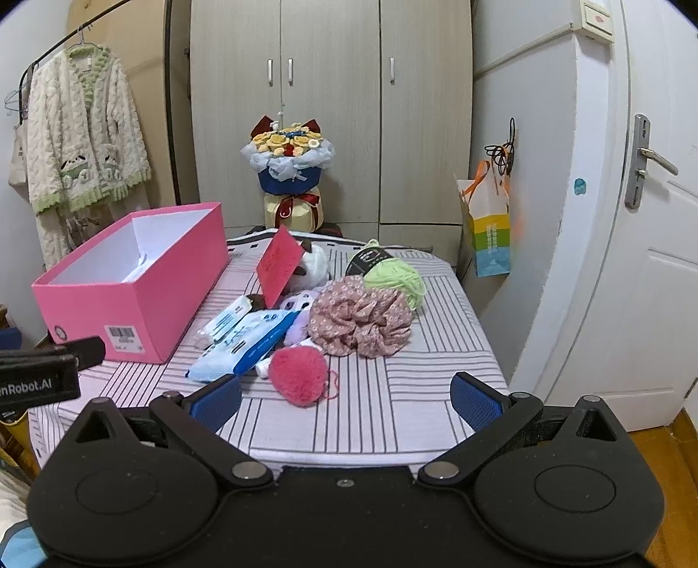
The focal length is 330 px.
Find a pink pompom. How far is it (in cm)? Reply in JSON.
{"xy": [299, 376], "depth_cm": 28.6}
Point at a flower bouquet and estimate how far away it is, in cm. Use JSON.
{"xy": [290, 171], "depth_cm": 84.4}
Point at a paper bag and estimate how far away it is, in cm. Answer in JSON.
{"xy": [489, 236], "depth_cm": 77.1}
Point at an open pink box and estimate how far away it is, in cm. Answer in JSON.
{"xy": [131, 297], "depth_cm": 27.4}
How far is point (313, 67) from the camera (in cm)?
89.6
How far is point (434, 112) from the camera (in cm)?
98.2
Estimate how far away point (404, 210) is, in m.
1.180
